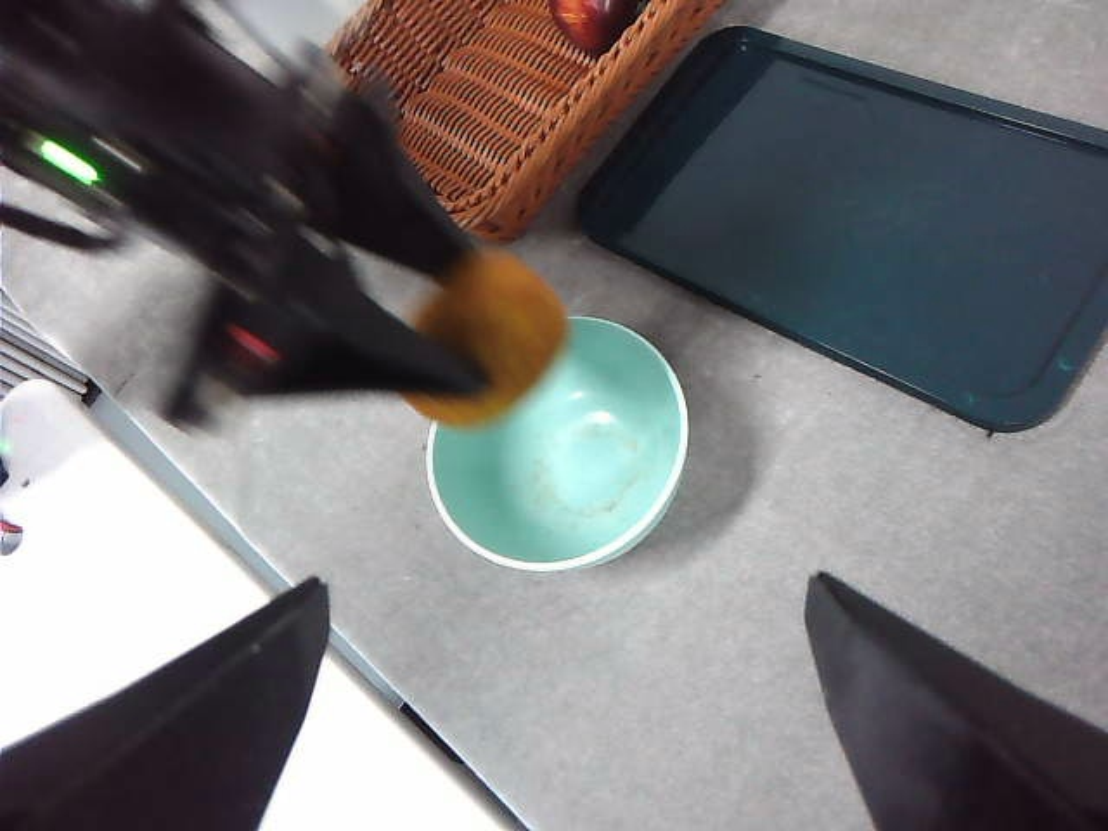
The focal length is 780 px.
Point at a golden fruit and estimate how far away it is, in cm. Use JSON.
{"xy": [492, 334], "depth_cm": 26.0}
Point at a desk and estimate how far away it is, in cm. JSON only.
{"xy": [831, 539], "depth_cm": 34.2}
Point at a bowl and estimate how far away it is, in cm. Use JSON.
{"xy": [561, 449], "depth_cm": 39.7}
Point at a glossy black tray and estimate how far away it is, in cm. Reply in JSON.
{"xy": [866, 208], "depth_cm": 39.9}
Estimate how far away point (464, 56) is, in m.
0.532
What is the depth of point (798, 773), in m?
0.310
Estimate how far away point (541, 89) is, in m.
0.498
